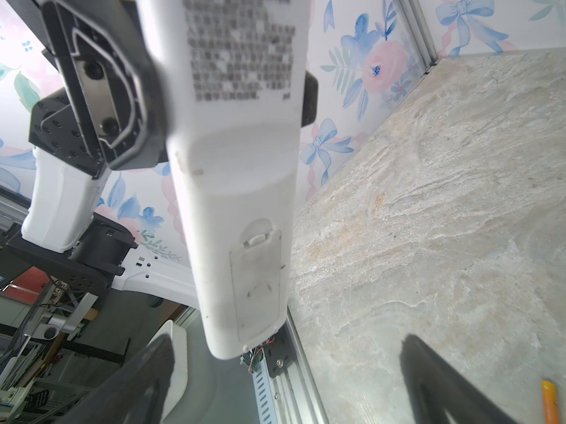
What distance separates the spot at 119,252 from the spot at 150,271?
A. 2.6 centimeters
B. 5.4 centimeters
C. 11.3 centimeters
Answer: B.
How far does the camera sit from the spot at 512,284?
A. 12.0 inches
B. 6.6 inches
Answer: A.
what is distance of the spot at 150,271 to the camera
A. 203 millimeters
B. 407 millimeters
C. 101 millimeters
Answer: B.
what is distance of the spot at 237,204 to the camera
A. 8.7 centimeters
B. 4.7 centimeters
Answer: A.
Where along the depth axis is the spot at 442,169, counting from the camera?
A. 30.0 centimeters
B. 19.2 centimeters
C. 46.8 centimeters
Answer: C.
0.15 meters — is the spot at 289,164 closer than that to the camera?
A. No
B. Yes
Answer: B.
